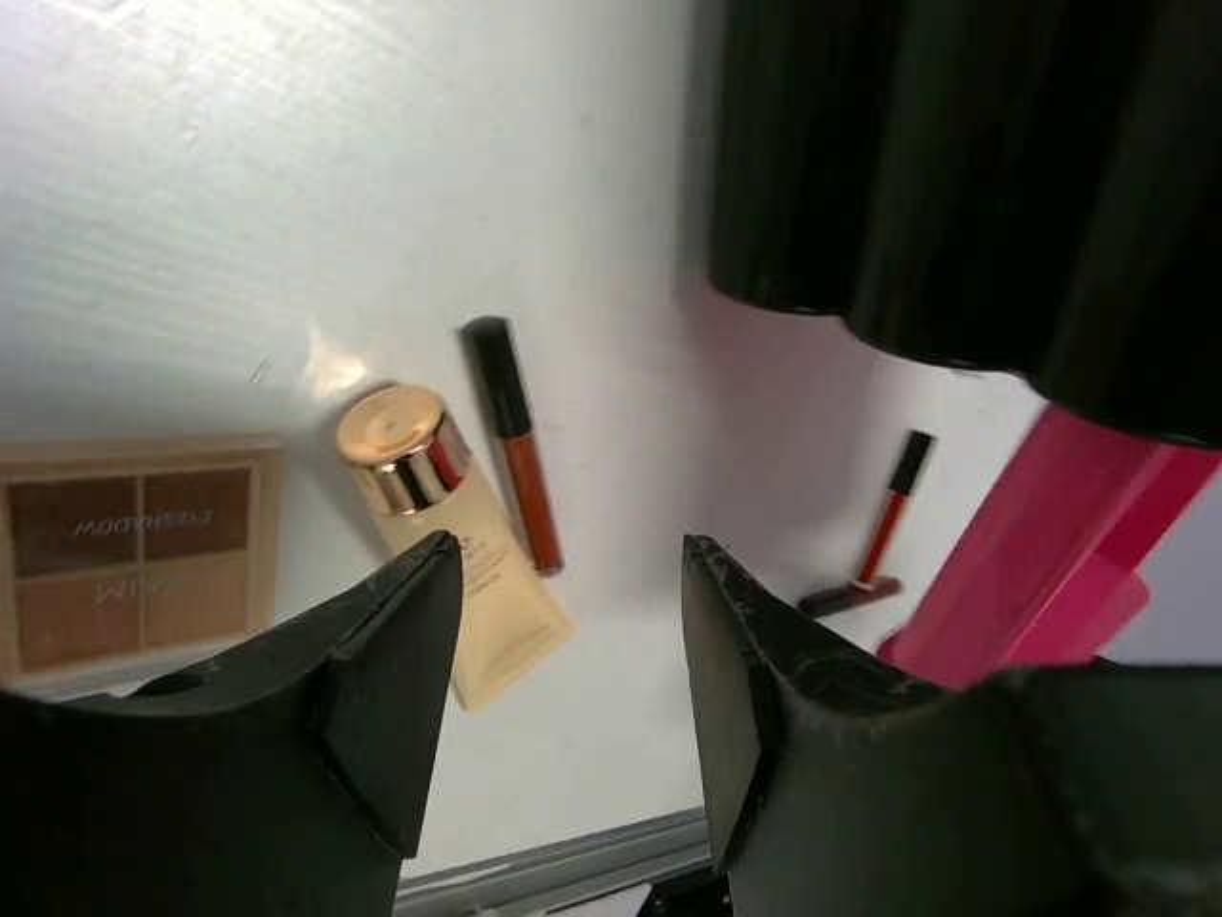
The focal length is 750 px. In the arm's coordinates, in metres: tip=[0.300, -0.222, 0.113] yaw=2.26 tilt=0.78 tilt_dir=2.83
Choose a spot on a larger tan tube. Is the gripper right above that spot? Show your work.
Larger tan tube: at (422, 482)
Spot straight below the gripper: (388, 416)
Gap right in the picture ≈ 0.003 m
Gap up in the picture ≈ -0.017 m
Picture right, in the arm's axes = (cos(yaw), sin(yaw)) = (cos(2.26), sin(2.26)) = (-0.636, 0.772)
Picture up, in the arm's axes = (-sin(yaw), cos(yaw)) = (-0.772, -0.636)
Move = gap right × picture right + gap up × picture up = 0.003 × (-0.636, 0.772) + (-0.017) × (-0.772, -0.636) = (0.011, 0.013) m
New position = tip + move = (0.300, -0.222) + (0.011, 0.013) = (0.311, -0.209) m
Distance to move = √(0.011² + 0.013²) = 0.017 m
Lined up (within 0.02 m)? 0.017 < 0.02, so yes
